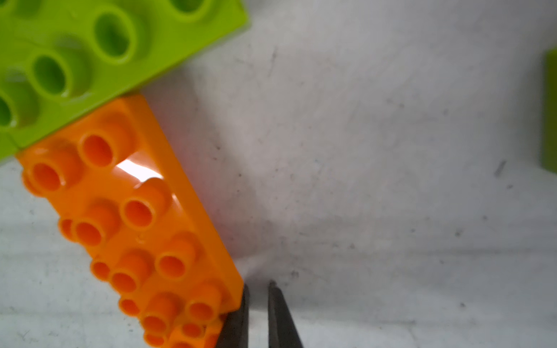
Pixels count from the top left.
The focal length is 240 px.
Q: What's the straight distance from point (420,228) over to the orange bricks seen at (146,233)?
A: Best guess: 8.7 centimetres.
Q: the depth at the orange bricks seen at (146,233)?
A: The depth is 6.6 centimetres.
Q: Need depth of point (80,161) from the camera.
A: Looks like 5.8 centimetres.
